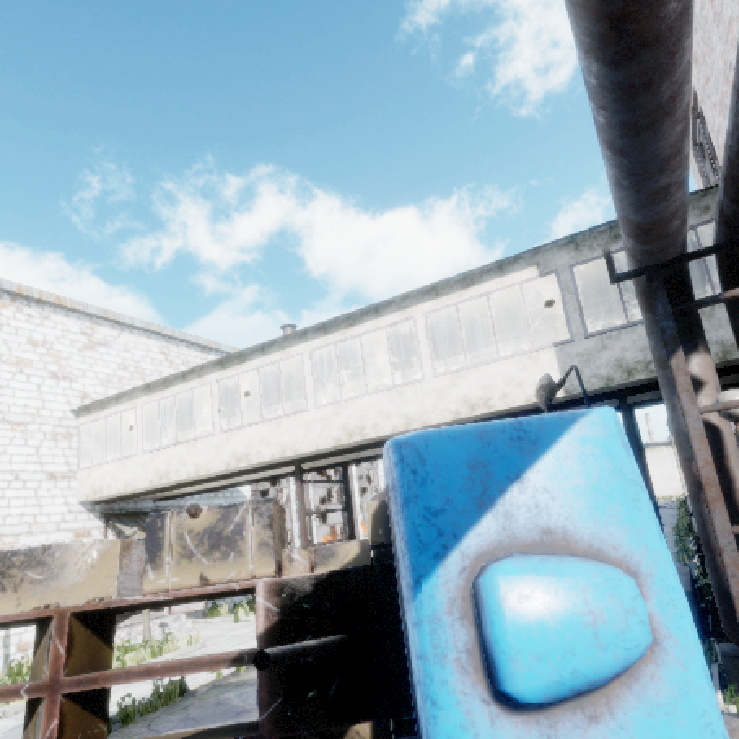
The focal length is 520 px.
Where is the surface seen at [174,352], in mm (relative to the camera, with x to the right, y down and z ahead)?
(-7948, -632, 22019)

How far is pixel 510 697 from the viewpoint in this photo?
279cm

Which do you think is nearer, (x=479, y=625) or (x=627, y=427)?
(x=479, y=625)

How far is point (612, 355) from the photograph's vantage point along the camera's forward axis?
9.42 metres

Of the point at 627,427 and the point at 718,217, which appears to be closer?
the point at 718,217

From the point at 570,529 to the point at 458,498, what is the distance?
2.50 feet

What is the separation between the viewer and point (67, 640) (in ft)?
16.8

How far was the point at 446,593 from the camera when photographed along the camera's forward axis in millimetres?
3229

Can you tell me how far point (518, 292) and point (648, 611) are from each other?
11.0m

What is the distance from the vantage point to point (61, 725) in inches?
190

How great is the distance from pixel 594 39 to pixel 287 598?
204 inches

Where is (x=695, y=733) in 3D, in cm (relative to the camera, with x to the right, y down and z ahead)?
(189, 211, 283)

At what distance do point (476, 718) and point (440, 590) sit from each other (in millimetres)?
724

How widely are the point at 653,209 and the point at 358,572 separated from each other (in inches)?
170

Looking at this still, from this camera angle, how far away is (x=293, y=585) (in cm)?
532

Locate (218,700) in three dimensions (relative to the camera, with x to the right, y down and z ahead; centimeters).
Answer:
(-262, 585, 906)

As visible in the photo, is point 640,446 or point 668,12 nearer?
point 668,12

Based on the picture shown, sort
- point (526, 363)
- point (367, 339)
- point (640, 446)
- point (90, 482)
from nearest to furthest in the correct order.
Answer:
point (526, 363), point (640, 446), point (367, 339), point (90, 482)

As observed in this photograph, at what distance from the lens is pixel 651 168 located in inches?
142

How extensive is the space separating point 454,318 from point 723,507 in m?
10.3

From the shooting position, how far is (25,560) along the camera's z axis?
567cm

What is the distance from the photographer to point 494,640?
2872mm

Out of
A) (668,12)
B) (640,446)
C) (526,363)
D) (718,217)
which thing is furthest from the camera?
(640,446)
